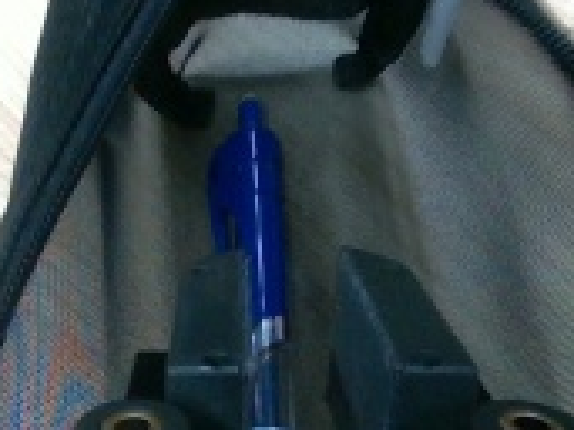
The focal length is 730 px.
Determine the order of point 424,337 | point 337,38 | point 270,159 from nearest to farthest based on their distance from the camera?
point 424,337 → point 270,159 → point 337,38

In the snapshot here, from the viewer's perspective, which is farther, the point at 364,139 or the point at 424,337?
the point at 364,139

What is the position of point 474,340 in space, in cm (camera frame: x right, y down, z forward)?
(3.9, 2.7, 15.6)

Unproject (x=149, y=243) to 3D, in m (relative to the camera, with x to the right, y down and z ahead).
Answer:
(-0.031, 0.007, 0.164)

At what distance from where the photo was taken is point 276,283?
0.144m

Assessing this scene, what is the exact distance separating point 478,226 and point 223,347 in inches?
3.93

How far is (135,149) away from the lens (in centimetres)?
17.2

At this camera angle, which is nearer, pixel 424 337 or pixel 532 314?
pixel 424 337

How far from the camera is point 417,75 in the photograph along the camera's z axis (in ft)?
0.596

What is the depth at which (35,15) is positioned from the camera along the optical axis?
0.188 meters

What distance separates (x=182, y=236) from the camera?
16.4 cm

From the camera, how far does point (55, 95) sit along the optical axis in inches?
3.43

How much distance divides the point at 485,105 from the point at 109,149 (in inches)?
3.50

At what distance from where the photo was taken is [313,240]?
165 mm

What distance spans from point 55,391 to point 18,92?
0.077m

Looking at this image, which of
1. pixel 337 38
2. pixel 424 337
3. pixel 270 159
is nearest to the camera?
pixel 424 337

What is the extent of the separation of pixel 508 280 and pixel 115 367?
8.7 cm

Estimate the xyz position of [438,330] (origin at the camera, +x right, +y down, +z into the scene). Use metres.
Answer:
(0.017, 0.013, 0.084)

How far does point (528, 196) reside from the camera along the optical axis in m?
0.170

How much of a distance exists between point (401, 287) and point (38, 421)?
85 mm

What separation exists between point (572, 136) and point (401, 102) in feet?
0.129

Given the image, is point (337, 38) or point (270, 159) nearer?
point (270, 159)

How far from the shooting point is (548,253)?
164 millimetres
